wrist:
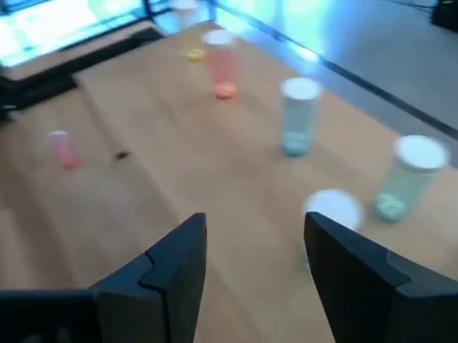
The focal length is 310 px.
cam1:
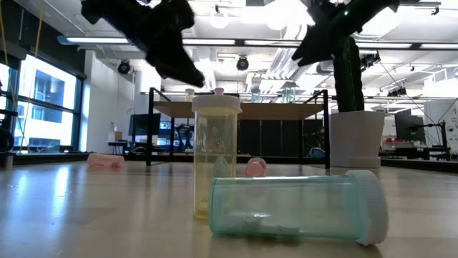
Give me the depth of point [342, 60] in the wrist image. 209.4 cm
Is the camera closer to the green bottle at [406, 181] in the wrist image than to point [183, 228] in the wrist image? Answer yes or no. no
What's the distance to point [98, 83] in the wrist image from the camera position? 34.8 cm
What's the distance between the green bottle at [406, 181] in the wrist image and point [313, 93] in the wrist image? 8.3 cm
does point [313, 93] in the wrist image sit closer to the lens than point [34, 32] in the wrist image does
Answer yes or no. yes
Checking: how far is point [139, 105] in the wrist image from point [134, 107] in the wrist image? 0.6 cm
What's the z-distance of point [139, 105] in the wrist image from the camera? 31.8 cm
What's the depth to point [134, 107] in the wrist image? 31.5 cm
